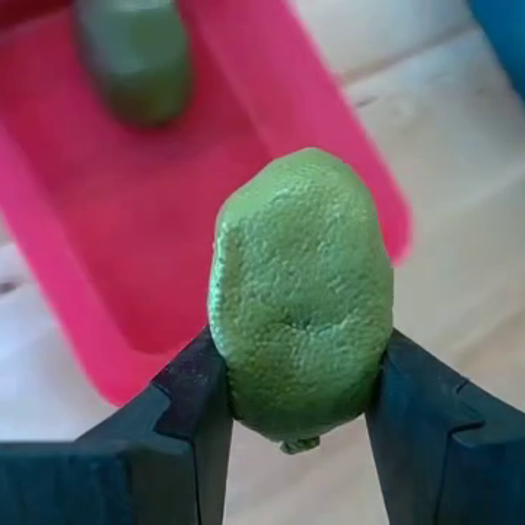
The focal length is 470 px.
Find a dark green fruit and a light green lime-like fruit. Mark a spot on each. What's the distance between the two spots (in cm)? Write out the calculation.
Dark green fruit: pixel (130, 29), depth: about 17.9 cm
Light green lime-like fruit: pixel (299, 301), depth: about 8.5 cm
Difference across the image: about 11.1 cm
Depth difference = 17.9 - 8.5 = 9.4 cm
Distance = sqrt(difference across the image^2 + depth difference^2) = sqrt(11.1^2 + 9.4^2) = 14.5 cm
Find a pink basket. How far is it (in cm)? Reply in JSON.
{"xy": [108, 190], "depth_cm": 22.0}
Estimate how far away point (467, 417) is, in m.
0.064
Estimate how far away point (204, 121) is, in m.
0.232
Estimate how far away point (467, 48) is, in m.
0.268
